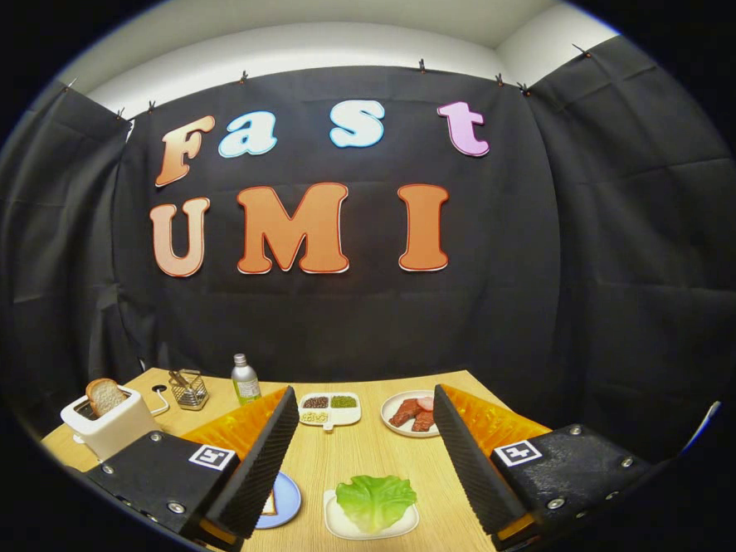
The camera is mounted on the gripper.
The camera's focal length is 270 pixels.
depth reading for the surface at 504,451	0.063 m.
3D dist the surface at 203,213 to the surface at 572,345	1.423 m.
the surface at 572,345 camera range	0.733 m.
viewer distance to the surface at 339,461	0.415 m.
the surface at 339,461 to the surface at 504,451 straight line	0.510 m.
